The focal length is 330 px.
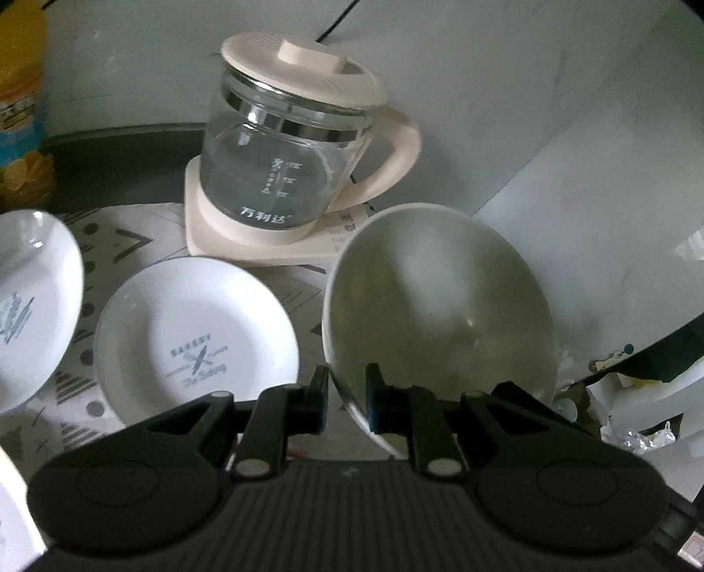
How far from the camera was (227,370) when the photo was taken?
28.1 cm

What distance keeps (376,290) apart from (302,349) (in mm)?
147

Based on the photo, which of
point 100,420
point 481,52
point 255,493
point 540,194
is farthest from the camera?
point 540,194

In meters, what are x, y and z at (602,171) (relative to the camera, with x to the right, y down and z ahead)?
(0.644, -0.310, 0.599)

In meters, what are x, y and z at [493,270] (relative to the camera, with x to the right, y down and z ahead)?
(0.100, -0.016, 0.210)

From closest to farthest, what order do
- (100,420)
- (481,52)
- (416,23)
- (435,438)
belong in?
(435,438), (100,420), (416,23), (481,52)

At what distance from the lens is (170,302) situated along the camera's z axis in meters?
0.278

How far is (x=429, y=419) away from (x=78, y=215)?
1.297ft

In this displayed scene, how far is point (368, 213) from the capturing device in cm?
46.7

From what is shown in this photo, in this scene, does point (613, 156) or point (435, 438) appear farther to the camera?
point (613, 156)

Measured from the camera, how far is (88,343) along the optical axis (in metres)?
0.229

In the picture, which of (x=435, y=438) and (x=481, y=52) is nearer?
(x=435, y=438)

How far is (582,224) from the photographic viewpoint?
0.681m

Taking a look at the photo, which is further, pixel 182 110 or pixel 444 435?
pixel 182 110

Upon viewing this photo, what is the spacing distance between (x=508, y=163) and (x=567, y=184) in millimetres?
174

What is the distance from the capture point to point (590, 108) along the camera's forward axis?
0.570m

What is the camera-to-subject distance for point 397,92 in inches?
17.22

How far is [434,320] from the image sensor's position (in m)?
0.225

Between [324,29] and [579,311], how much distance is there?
0.859 metres

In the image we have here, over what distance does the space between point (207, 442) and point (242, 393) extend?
223 mm

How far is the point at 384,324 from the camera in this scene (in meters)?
0.211

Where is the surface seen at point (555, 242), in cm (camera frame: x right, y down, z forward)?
(57.0, -14.1, 76.1)

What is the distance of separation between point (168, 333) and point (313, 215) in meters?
0.185
